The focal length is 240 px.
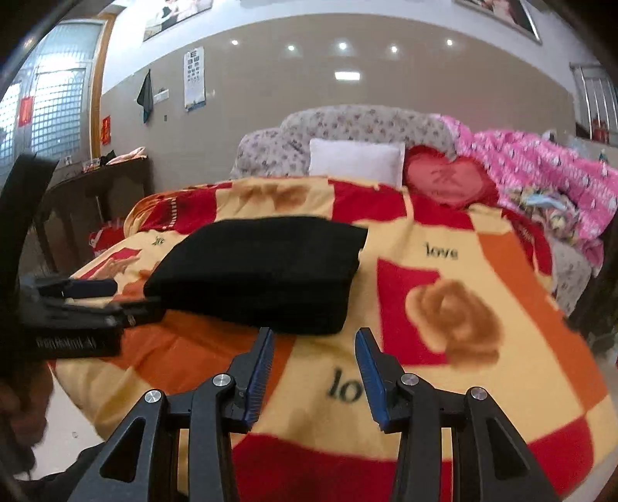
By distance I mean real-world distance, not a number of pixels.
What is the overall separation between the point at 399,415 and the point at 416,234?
11.88 inches

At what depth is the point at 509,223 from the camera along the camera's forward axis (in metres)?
0.32

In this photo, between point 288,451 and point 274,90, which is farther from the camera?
point 274,90

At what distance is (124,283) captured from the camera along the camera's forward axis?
0.819ft

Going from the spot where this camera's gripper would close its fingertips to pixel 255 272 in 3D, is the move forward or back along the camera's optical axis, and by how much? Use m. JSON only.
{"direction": "forward", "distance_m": 0.047}

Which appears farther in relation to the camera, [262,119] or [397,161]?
[262,119]

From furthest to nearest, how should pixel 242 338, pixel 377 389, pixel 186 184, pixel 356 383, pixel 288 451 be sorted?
pixel 186 184 > pixel 242 338 > pixel 356 383 > pixel 288 451 > pixel 377 389

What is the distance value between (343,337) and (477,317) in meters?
0.14

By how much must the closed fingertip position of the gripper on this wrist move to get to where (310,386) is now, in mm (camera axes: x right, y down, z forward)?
(-1, 36, 12)

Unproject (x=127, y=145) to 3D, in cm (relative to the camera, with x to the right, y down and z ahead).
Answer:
(-157.6, -111.3, 136.5)

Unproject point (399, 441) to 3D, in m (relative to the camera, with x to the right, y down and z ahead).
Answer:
(0.049, 0.093, 0.102)

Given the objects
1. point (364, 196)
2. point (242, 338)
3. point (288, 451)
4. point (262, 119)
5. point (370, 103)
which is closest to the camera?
point (288, 451)

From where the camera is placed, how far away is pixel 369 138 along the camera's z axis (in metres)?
0.90

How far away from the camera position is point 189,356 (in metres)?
0.16

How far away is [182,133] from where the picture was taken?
129.6 centimetres

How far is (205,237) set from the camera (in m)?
0.23

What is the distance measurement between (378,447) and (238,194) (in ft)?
1.49

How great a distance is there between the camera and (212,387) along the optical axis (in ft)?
0.23

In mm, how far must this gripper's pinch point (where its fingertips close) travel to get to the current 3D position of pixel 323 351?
44

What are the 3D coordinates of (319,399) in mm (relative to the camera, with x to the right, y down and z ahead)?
(6, 77, 133)

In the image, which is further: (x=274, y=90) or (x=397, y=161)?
(x=274, y=90)

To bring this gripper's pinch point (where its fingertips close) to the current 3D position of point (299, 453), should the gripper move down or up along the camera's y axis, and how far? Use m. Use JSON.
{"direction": "down", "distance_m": 0.059}

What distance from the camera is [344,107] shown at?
3.010 ft

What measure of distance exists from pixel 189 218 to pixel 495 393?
0.56 metres

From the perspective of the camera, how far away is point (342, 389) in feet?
0.46

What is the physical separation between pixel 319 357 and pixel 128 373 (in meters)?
0.15

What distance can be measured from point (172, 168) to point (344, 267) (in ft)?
5.93
